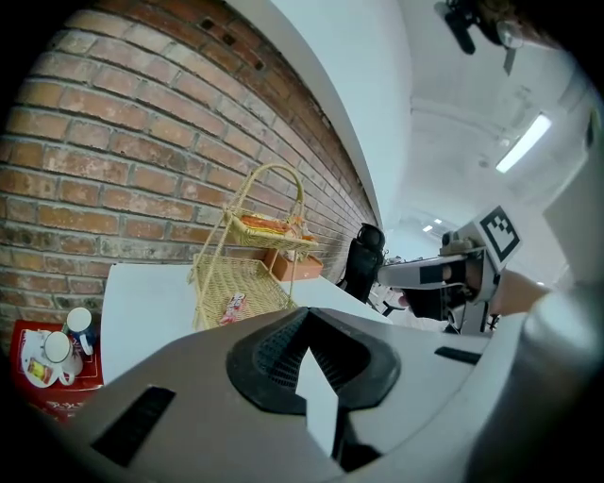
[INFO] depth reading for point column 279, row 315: 3.7 inches
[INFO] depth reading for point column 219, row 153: 12.2 inches
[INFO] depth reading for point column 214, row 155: 12.0 inches
